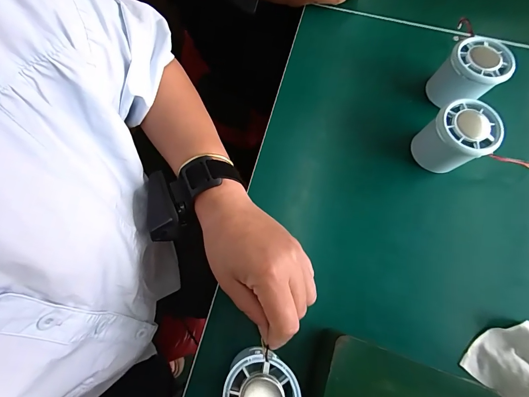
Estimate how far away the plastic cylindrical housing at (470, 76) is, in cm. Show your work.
Endpoints: (427, 98), (507, 47)
Physical size ≈ 10.0 cm
Size in pixels = √((507 − 427)² + (98 − 47)²) = 95 px
Focal length ≈ 310 px
Distance = focal length × physical size ÷ size in pixels = 310 × 10.0 ÷ 95 = 32.6 cm
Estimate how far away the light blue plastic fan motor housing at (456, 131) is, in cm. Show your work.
Endpoints: (410, 153), (499, 116)
Physical size ≈ 9.7 cm
Size in pixels = √((499 − 410)² + (153 − 116)²) = 96 px
Distance = focal length × physical size ÷ size in pixels = 310 × 9.7 ÷ 96 = 31.3 cm
